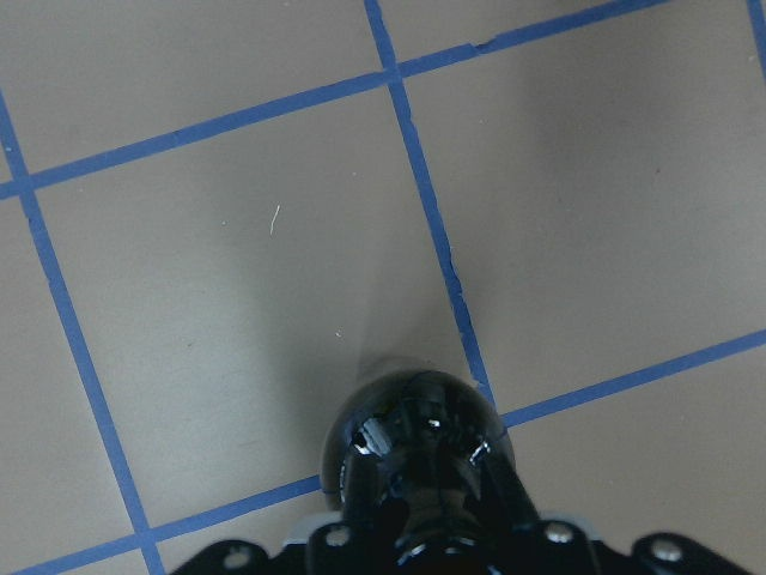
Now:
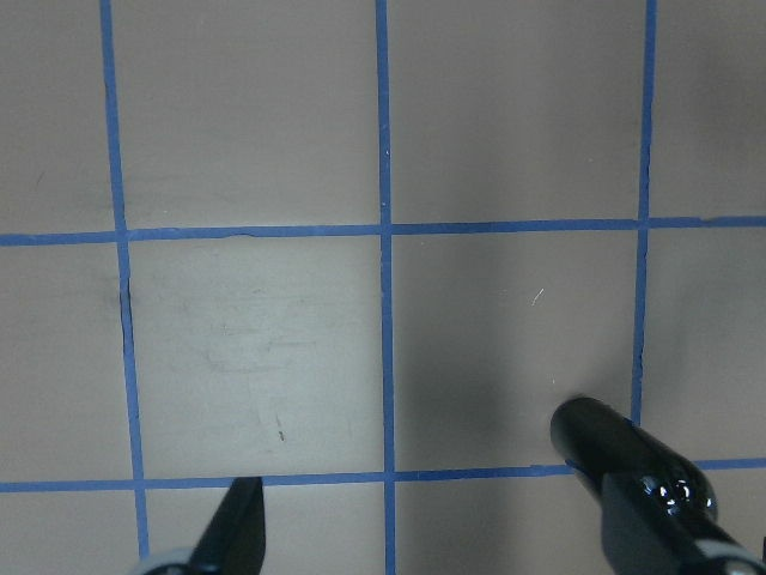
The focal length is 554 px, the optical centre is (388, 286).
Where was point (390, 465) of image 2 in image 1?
[141, 521]
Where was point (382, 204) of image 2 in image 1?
[7, 150]
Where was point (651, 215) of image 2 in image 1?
[400, 58]
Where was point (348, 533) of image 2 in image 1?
out of view
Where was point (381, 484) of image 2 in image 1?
[136, 553]
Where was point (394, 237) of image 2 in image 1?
[39, 193]
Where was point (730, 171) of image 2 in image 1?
out of view
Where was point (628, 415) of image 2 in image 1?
[459, 355]
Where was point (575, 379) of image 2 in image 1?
[368, 322]
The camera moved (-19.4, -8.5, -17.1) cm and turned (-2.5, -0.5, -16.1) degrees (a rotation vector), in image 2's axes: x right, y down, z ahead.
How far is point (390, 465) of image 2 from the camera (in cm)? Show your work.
In image 1: (141, 521)
Lens distortion: small
With the camera's turn undone = (141, 521) rotated by (2.5, 0.5, 16.1) degrees = (99, 417)
Disparity in x = 99 − 390 = -291 px
Pixels from centre = 99 − 388 = -289 px
Depth = (focal length × move right − pixels from centre × move ahead) ÷ disparity = (554 × (-19.4) − (-289) × (-17.1)) ÷ (-291) = (-10747.6 − 4941.9) ÷ (-291) = -15689.5 ÷ (-291) = 53.9 cm
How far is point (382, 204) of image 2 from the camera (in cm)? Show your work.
In image 1: (7, 150)
Lens distortion: small
With the camera's turn undone = (7, 150) rotated by (2.5, 0.5, 16.1) degrees = (65, 24)
Disparity in x = 65 − 382 = -317 px
Pixels from centre = 65 − 388 = -323 px
Depth = (focal length × move right − pixels from centre × move ahead) ÷ disparity = (554 × (-19.4) − (-323) × (-17.1)) ÷ (-317) = (-10747.6 − 5523.3) ÷ (-317) = -16270.9 ÷ (-317) = 51.3 cm
